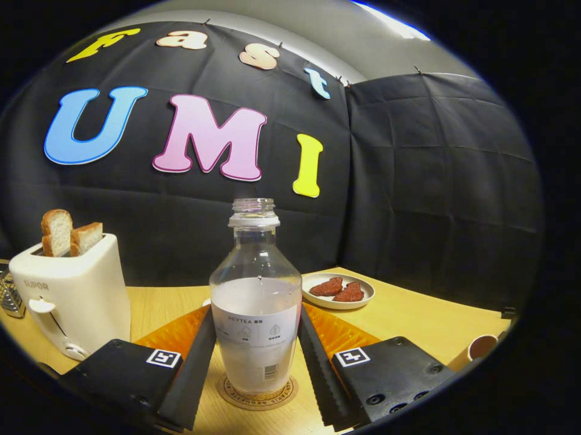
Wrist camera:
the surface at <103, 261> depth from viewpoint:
13.3 centimeters
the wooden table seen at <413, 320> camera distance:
33.2 centimeters
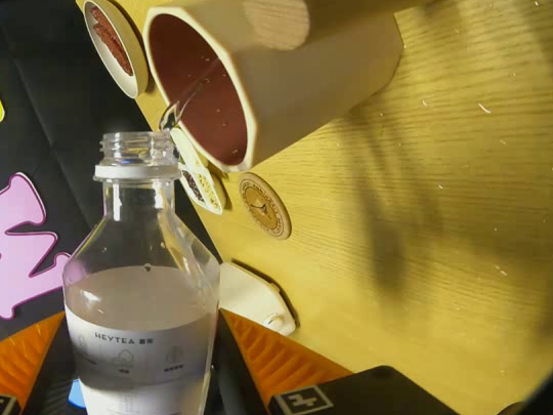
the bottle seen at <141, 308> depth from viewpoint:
9.8 centimeters
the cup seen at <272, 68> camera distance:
9.5 centimeters
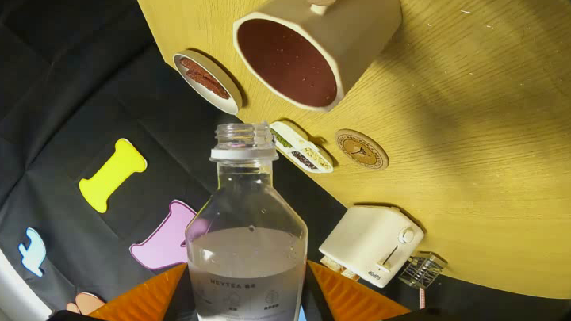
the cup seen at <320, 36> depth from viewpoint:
10.5 centimeters
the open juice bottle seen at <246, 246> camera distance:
10.3 centimeters
